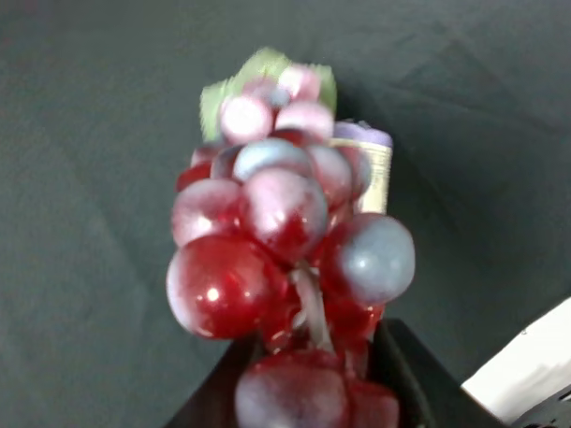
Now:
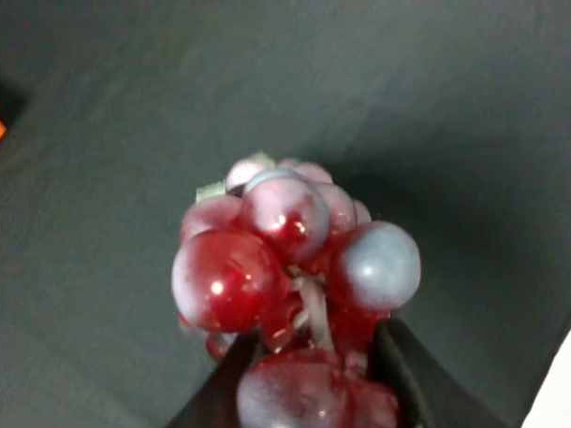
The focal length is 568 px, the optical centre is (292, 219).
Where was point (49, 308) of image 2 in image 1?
[64, 107]
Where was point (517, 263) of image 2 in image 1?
[516, 247]
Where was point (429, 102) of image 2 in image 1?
[506, 62]
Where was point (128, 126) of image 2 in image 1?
out of view
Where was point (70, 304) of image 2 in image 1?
[88, 111]
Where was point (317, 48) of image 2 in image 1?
out of view
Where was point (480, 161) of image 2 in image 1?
[527, 139]
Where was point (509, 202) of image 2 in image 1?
[535, 189]
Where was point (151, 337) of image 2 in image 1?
[155, 177]
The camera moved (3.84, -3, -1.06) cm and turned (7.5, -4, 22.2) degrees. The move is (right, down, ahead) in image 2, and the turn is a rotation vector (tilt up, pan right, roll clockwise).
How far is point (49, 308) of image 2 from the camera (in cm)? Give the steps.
Same point in image 1: (64, 107)
Lens distortion: small
Without the rotation = (64, 107) rotated by (-7.5, 4, -22.2) degrees = (99, 266)
Disparity in x = 99 - 49 = 50 px
Pixels from centre = 99 - 292 = -193 px
Depth = (focal length * move right - pixels from centre * move ahead) / disparity = (568 * 3.84 - (-193) * (-1.06)) / 50 = (2181.12 - 204.58) / 50 = 1976.54 / 50 = 39.5 cm
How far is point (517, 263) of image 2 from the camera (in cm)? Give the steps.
Same point in image 1: (516, 247)
Lens distortion: small
Without the rotation = (516, 247) rotated by (-7.5, 4, -22.2) degrees = (572, 224)
Disparity in x = 572 - 517 = 55 px
Pixels from centre = 572 - 292 = 280 px
Depth = (focal length * move right - pixels from centre * move ahead) / disparity = (568 * 3.84 - 280 * (-1.06)) / 55 = (2181.12 - (-296.8)) / 55 = 2477.92 / 55 = 45.1 cm
